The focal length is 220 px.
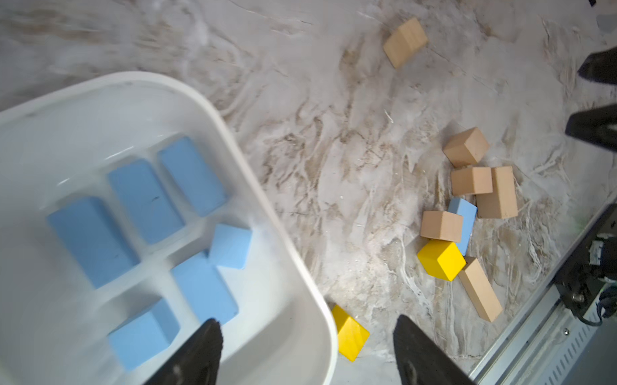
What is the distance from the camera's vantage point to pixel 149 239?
0.581 ft

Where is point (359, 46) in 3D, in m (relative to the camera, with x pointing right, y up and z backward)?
(0.059, 0.160, -0.267)

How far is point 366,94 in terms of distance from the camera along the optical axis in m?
0.264

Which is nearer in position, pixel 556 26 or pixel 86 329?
pixel 86 329

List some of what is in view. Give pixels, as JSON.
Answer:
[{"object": "white tray", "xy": [269, 215]}]

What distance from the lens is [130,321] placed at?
16.1 cm

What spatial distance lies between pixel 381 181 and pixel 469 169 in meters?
0.106

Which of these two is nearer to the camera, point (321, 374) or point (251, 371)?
point (321, 374)

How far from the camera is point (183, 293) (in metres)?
0.180

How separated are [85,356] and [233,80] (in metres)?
0.246

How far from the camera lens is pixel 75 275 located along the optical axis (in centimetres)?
17.2

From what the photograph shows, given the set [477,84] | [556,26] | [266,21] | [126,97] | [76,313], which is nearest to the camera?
[126,97]

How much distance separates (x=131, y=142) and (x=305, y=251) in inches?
6.95

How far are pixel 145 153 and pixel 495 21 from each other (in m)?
0.483

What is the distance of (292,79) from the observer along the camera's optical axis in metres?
0.240

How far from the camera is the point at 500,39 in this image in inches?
13.26

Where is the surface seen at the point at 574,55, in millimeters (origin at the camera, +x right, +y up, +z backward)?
(450, 216, -385)

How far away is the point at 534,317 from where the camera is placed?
1.033 feet
